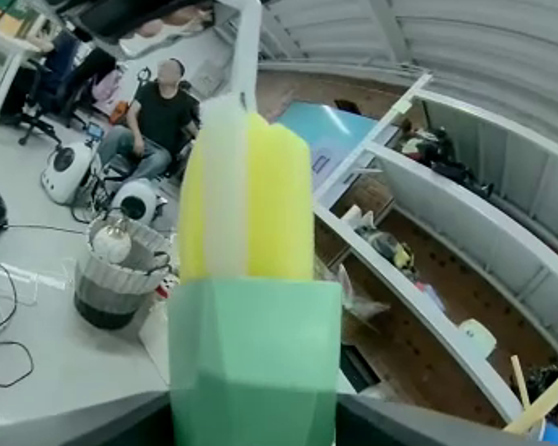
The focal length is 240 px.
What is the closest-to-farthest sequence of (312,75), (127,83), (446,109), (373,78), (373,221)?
(446,109) < (373,221) < (373,78) < (312,75) < (127,83)

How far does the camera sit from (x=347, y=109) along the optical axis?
184.8 cm

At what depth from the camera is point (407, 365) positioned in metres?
1.206

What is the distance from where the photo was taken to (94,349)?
2.468ft

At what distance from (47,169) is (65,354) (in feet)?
4.390

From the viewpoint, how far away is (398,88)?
2236mm

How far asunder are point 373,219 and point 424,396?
3.950ft

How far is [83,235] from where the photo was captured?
1.228 metres

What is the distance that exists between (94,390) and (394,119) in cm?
187.4

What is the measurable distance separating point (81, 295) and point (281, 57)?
4852mm

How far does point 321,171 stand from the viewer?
1.697 meters

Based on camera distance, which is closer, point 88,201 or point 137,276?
point 137,276

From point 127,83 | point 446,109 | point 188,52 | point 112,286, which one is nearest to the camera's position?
point 112,286

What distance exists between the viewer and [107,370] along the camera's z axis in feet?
2.371

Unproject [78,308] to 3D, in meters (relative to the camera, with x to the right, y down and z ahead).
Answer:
(-0.861, 0.332, 0.810)

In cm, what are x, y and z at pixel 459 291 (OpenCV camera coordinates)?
(107.8, 35.5, 123.5)

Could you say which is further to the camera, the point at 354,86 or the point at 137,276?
the point at 354,86

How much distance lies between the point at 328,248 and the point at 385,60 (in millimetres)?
2053

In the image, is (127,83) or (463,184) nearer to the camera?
(463,184)

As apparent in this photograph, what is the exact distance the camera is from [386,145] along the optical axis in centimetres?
142.5

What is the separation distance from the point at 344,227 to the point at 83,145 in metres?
1.744

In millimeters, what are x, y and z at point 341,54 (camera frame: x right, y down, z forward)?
(796, -2167, 2905)

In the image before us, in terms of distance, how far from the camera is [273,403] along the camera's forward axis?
2.26 inches
